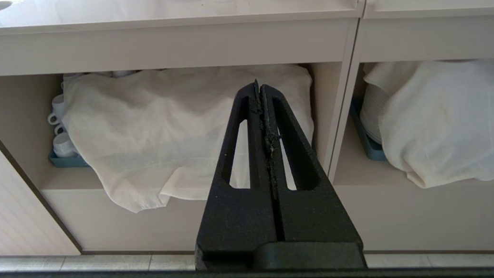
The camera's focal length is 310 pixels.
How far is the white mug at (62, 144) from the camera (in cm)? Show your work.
Real span: about 7.3 cm
Edges: (57, 135), (68, 156)
Span in pixels = sqrt((68 - 57)^2 + (156 - 135)^2) = 24 px
Depth = focal length * real span / span in pixels = 310 * 7.3 / 24 = 94.3 cm
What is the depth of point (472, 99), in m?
0.751
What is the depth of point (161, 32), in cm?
55.9
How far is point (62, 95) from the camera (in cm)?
93.6
